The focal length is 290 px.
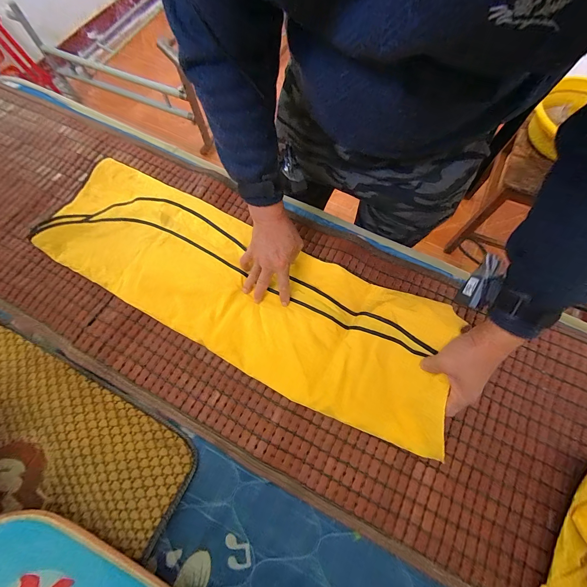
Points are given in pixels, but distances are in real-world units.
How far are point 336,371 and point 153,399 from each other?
0.323 metres

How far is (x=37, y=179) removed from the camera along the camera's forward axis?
668 millimetres

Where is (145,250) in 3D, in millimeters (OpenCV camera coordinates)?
(-302, -88, 586)

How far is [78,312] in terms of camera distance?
1.828ft

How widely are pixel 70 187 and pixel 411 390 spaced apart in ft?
2.738

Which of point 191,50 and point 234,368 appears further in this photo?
point 234,368

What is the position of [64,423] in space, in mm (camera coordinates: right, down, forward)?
(-370, 211, 465)

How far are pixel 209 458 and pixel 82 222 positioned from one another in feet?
1.776

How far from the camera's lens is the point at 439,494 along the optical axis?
45.3 cm

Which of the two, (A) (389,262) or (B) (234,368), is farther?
(A) (389,262)

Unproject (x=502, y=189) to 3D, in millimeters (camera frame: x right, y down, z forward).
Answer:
(705, -352, 973)

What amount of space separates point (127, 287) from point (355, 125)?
1.610 feet

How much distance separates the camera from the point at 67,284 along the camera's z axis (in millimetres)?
580

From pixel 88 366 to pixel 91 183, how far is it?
0.410 m

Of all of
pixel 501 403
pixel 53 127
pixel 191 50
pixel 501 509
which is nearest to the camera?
pixel 191 50

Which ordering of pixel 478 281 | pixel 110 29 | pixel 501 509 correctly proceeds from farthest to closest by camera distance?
pixel 110 29
pixel 501 509
pixel 478 281

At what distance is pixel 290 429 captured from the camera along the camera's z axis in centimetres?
48.6

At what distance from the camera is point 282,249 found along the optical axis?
1.632ft

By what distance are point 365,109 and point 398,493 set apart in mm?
560

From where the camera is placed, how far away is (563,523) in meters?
0.423

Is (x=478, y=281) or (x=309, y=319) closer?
(x=478, y=281)

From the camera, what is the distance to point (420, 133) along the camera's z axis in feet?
1.226

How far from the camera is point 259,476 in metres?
0.472
